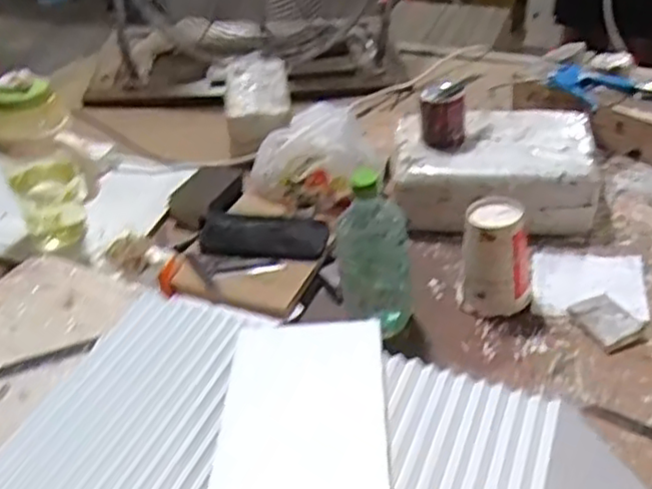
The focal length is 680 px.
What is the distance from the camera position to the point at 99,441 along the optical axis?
60.1 centimetres

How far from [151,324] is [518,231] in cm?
40.7

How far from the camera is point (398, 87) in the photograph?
131.1 cm

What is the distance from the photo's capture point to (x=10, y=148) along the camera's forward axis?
2.849ft

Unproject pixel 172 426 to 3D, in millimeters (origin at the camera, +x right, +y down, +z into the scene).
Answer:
(-133, 158, 591)

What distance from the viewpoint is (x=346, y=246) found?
0.74 metres

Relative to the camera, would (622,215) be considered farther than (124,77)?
No

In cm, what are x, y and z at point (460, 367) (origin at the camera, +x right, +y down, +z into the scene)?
(15.1, 13.8, 76.6)

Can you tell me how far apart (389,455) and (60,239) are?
64.5cm

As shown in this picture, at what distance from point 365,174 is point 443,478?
0.32 metres

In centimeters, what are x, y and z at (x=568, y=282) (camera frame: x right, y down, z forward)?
(30.3, 4.7, 85.0)

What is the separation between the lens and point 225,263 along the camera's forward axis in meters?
0.89

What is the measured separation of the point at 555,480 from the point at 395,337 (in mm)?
229

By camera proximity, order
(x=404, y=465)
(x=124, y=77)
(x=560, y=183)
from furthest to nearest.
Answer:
(x=124, y=77)
(x=560, y=183)
(x=404, y=465)

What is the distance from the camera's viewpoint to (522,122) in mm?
994

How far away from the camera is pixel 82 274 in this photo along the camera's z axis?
2.612ft

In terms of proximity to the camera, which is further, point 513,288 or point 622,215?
point 622,215

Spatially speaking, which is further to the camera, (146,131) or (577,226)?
(146,131)

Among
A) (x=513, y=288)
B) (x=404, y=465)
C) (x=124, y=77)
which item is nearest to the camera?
(x=404, y=465)

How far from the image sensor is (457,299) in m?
0.83

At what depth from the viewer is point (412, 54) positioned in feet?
4.92

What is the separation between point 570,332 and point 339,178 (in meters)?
0.36

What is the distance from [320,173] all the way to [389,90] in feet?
1.38
